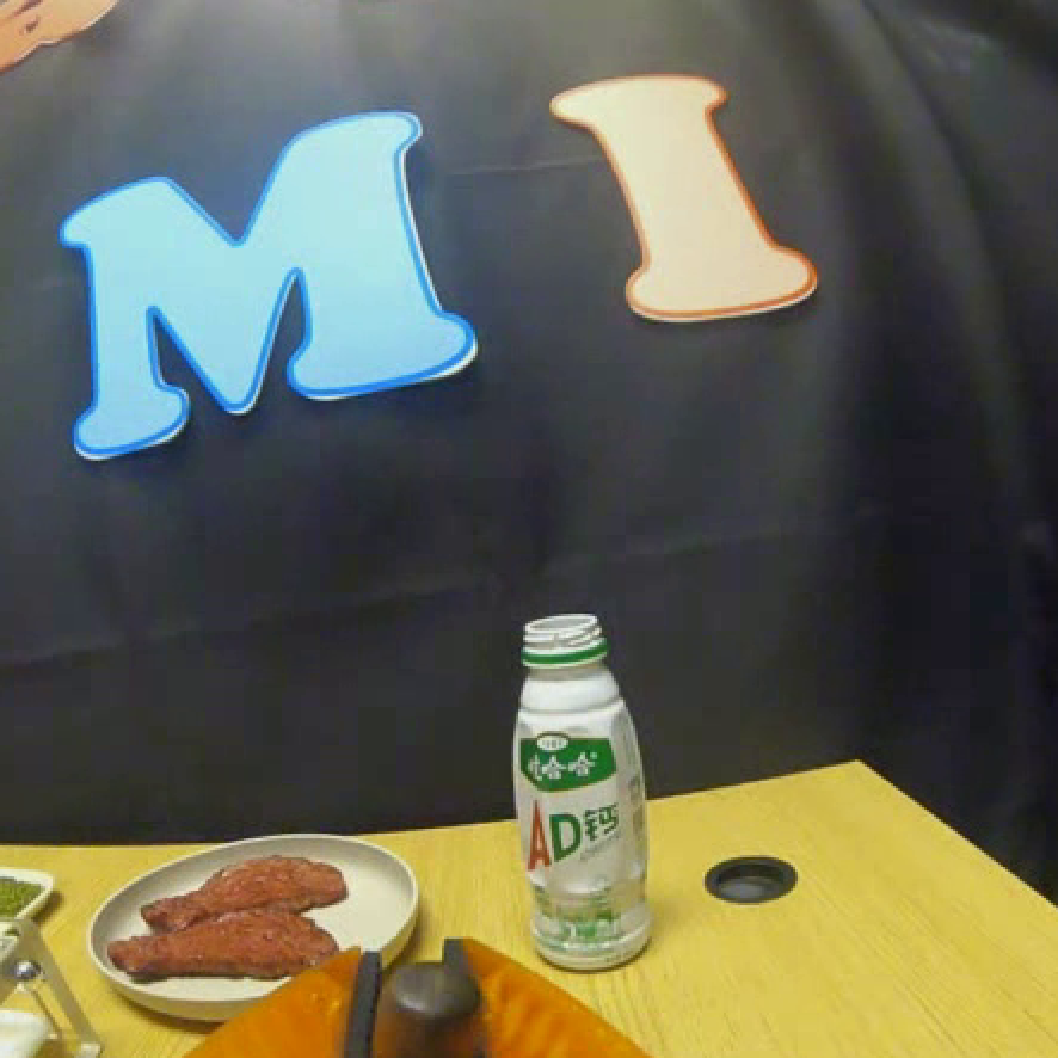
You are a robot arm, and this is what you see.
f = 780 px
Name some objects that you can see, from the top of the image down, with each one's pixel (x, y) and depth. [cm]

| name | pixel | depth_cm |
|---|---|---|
| blue letter | [333, 218] | 55.1 |
| orange letter | [708, 251] | 52.3 |
| white plastic bottle | [579, 786] | 33.1 |
| white plate | [378, 911] | 44.0 |

